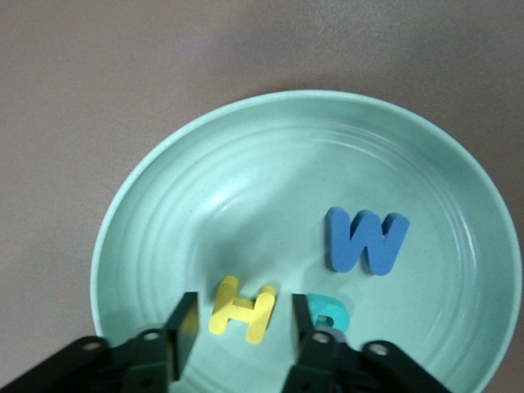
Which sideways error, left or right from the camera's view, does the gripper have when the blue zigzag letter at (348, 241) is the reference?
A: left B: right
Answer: A
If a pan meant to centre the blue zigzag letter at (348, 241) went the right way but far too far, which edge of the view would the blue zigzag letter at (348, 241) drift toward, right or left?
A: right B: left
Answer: B
